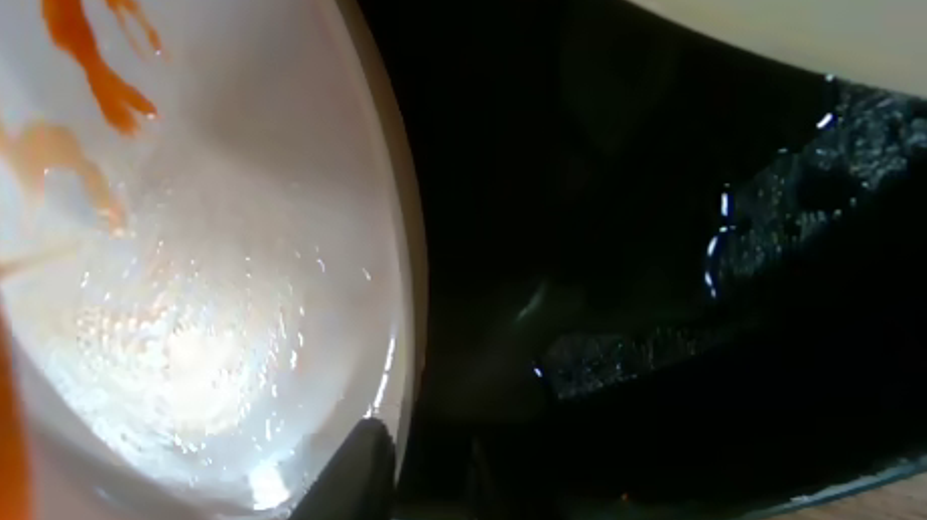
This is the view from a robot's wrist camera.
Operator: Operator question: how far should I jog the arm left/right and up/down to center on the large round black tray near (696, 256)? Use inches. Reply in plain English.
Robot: You point straight at the large round black tray near (696, 256) after moving 1.6 in to the right and 1.0 in up.
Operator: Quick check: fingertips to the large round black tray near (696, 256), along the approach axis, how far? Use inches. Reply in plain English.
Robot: To be level with the large round black tray near (696, 256), the gripper must still advance 0.5 in.
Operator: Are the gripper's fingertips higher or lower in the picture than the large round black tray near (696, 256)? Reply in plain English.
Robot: In the picture, the gripper's fingertips appear lower than the large round black tray near (696, 256).
